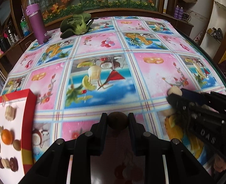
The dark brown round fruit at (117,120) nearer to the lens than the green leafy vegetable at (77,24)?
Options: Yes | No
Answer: Yes
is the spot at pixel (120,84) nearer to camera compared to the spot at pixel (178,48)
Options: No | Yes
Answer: Yes
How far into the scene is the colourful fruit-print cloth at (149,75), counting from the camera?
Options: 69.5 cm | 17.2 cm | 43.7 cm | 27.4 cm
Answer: 17.2 cm
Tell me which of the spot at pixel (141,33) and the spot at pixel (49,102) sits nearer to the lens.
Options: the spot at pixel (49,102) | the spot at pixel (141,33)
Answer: the spot at pixel (49,102)
